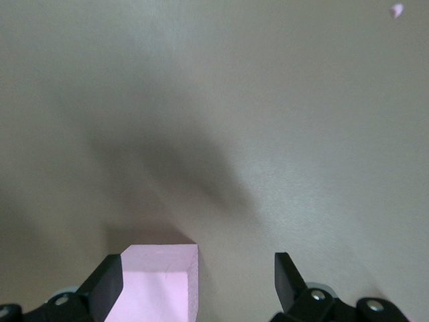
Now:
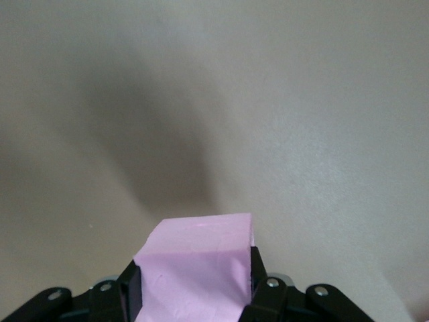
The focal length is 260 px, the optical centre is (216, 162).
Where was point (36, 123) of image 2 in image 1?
out of view
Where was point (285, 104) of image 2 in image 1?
[166, 83]
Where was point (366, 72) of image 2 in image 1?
[247, 49]
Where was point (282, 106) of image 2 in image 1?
[163, 86]
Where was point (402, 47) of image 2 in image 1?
[281, 25]
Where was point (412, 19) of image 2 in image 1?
[287, 0]
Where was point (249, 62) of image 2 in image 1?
[128, 41]
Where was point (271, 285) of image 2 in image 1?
on the gripper
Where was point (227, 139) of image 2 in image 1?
[106, 121]
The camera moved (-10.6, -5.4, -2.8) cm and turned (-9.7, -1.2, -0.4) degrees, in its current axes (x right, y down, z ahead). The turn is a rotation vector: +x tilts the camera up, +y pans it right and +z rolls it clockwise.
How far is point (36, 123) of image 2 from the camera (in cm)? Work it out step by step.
In image 1: out of view, so can't triangulate
Depth ≈ 26.2 cm
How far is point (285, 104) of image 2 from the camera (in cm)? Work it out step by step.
In image 1: (166, 83)
Lens distortion: small
Corrected for the turn = (166, 83) rotated by (9.7, 1.2, 0.4) degrees = (169, 32)
Disparity in x = 169 − 285 = -116 px
Pixels from centre = 169 − 216 = -47 px
Depth = (focal length × move right − pixels from centre × move ahead) ÷ disparity = (260 × (-10.6) − (-47) × (-2.8)) ÷ (-116) = (-2756 − 131.6) ÷ (-116) = -2887.6 ÷ (-116) = 24.9 cm
